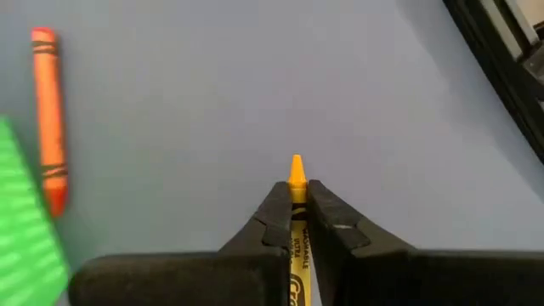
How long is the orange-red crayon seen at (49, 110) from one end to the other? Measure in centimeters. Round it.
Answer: 9 cm
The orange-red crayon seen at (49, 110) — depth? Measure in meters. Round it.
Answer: 0.14 m
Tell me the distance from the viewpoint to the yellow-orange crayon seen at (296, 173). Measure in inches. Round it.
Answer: 4 in
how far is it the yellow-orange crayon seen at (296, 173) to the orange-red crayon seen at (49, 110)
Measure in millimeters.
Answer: 127 mm
